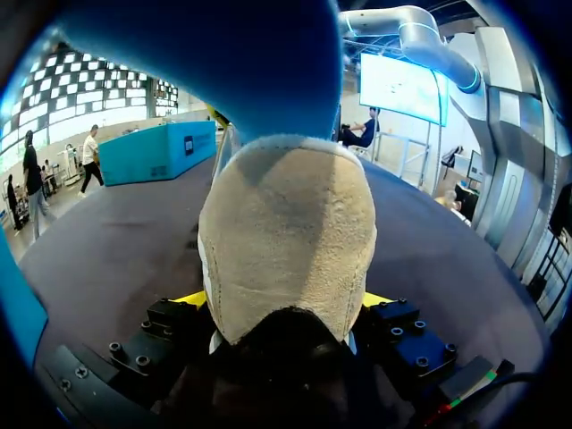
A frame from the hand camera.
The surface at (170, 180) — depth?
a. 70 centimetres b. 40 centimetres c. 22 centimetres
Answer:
b.
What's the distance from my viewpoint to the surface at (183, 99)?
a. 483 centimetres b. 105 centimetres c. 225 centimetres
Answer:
a.
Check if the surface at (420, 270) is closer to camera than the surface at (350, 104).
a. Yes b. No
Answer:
a.
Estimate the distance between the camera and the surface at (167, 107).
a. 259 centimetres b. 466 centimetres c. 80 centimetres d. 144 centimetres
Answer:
b.
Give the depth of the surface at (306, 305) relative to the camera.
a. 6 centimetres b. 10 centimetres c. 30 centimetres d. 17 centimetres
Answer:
a.
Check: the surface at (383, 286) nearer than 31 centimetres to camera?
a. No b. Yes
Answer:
b.
